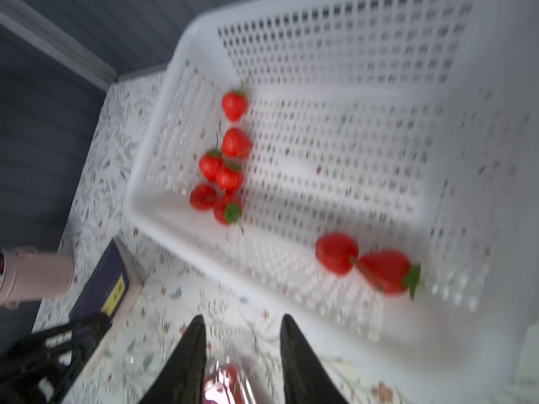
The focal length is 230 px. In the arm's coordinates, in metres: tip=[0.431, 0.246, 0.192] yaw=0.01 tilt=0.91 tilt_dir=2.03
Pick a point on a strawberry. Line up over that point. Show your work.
Strawberry: at (238, 145)
Where the gripper would land: (304, 307)
Offset right in the image ~ -0.093 m
Offset up in the image ~ 0.181 m
Image right, in the arm's axes = (cos(yaw), sin(yaw)) = (cos(0.01), sin(0.01)) = (1.000, 0.010)
Image up, in the arm's axes = (-sin(yaw), cos(yaw)) = (-0.010, 1.000)
Move = offset right * image right + offset up * image up = -0.093 * (1.000, 0.010) + 0.181 * (-0.010, 1.000) = (-0.095, 0.180) m
New position = tip + move = (0.431, 0.246) + (-0.095, 0.180) = (0.336, 0.426) m
Distance to move = sqrt((-0.095)**2 + 0.180**2) = 0.204 m
Lined up before the move (within 0.02 m)? 0.204 >= 0.02, so no
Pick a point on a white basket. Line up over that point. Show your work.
White basket: at (408, 121)
Where the gripper would land: (304, 307)
Offset right in the image ~ 0.102 m
Offset up in the image ~ 0.165 m
Image right, in the arm's axes = (cos(yaw), sin(yaw)) = (cos(0.01), sin(0.01)) = (1.000, 0.010)
Image up, in the arm's axes = (-sin(yaw), cos(yaw)) = (-0.010, 1.000)
Move = offset right * image right + offset up * image up = 0.102 * (1.000, 0.010) + 0.165 * (-0.010, 1.000) = (0.100, 0.166) m
New position = tip + move = (0.431, 0.246) + (0.100, 0.166) = (0.531, 0.412) m
Distance to move = sqrt(0.100**2 + 0.166**2) = 0.194 m
Lined up before the move (within 0.02 m)? 0.194 >= 0.02, so no
